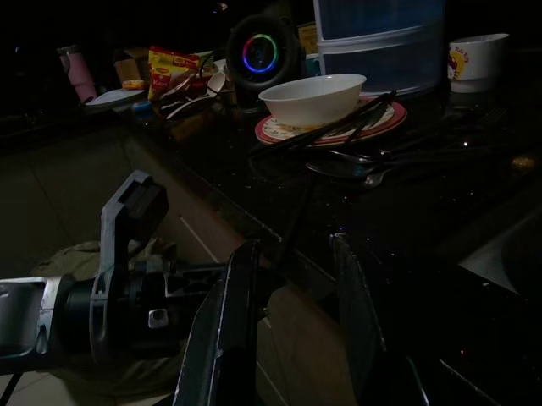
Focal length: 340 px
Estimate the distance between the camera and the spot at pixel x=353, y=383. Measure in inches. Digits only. 3.0
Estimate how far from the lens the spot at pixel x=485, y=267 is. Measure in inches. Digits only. 9.6
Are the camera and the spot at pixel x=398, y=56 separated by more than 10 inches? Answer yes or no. Yes
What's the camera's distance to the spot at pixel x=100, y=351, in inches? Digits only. 7.9
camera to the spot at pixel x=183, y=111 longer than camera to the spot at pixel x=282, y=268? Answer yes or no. Yes
